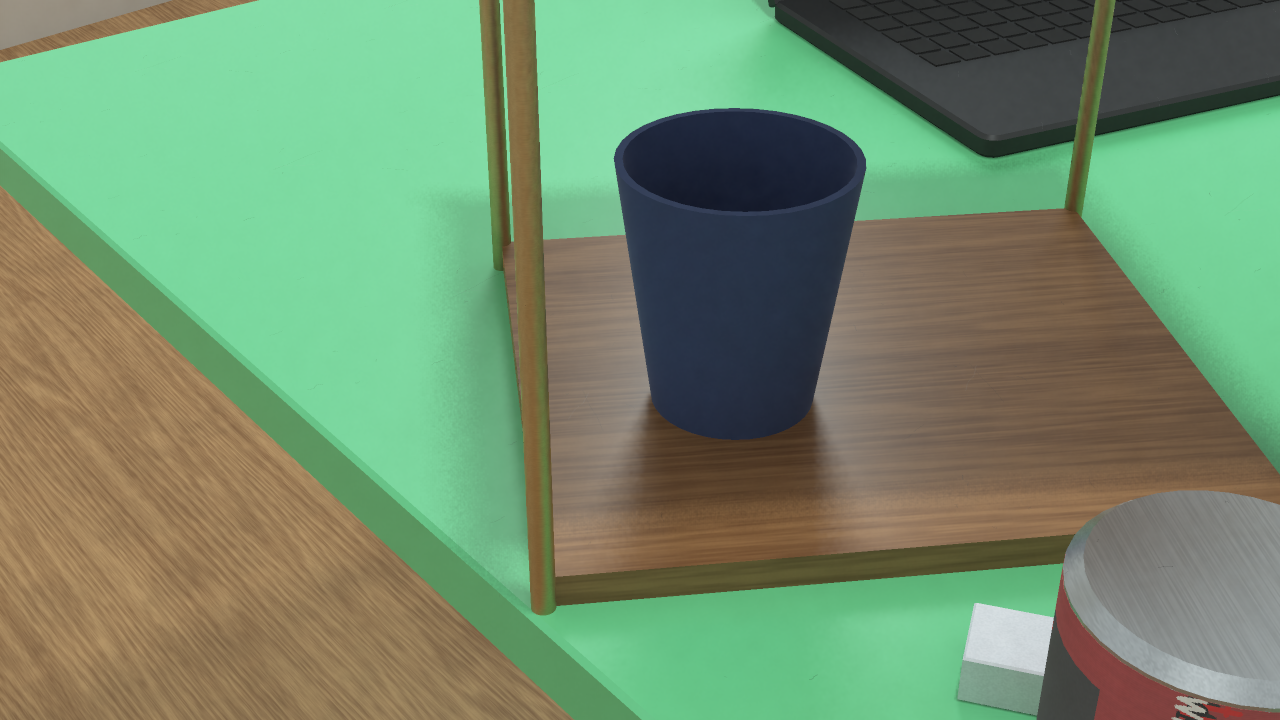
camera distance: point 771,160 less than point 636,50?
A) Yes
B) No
A) Yes
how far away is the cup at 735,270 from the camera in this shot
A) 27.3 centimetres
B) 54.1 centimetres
B) 54.1 centimetres
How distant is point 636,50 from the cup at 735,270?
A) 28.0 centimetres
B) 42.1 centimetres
B) 42.1 centimetres
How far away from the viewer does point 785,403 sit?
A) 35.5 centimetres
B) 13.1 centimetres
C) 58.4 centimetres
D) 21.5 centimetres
C) 58.4 centimetres
